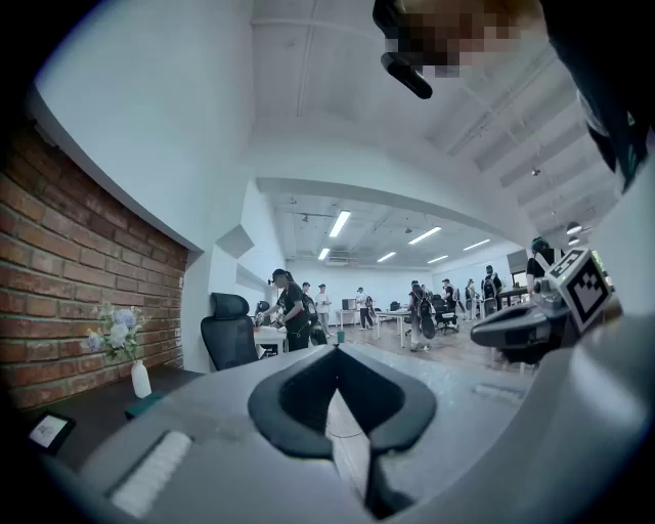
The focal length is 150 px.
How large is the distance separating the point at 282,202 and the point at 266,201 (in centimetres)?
59.5

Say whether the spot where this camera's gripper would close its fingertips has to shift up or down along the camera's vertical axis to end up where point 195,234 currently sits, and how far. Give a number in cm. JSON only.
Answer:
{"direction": "up", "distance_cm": 22.6}

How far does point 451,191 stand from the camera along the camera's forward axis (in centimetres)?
170.5

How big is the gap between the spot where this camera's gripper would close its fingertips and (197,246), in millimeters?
1013

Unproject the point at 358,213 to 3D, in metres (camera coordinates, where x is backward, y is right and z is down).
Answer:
(-3.270, 0.633, -1.143)

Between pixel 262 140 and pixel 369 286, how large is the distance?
15.546ft

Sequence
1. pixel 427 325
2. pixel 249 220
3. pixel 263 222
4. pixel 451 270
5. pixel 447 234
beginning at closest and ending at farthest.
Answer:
pixel 249 220
pixel 263 222
pixel 427 325
pixel 447 234
pixel 451 270

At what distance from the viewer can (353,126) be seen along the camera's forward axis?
1.48 metres

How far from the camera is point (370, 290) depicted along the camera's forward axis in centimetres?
500.7

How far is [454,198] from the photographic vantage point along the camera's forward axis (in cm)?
170.0

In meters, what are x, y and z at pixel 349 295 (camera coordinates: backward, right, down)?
(-4.987, 0.641, 0.997)

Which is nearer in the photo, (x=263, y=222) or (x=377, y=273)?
(x=263, y=222)

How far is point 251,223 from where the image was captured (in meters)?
1.14

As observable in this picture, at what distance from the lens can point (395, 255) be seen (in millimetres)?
5008

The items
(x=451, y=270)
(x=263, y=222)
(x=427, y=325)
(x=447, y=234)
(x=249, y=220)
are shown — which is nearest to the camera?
(x=249, y=220)

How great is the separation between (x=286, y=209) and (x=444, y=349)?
4461 millimetres

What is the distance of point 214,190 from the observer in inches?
32.77

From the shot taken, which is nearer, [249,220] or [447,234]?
[249,220]

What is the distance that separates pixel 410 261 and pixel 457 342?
3.02m

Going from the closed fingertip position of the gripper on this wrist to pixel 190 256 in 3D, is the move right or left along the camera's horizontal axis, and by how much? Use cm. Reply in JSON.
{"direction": "left", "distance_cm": 89.3}

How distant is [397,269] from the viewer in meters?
5.22

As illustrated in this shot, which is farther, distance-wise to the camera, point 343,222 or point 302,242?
point 302,242

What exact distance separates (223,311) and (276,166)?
1.22 metres

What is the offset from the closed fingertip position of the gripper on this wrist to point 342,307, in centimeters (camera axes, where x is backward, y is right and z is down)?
(-477.1, 39.1, 132.7)

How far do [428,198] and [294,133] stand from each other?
164.4cm

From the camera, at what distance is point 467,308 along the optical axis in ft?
13.38

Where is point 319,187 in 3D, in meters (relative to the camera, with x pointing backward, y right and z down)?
(-1.325, -0.094, -0.711)
